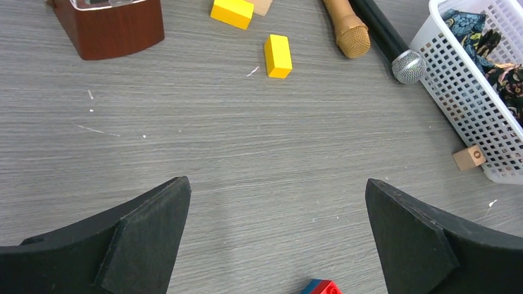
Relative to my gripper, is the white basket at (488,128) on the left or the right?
right
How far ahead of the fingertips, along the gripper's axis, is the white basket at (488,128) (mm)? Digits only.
236
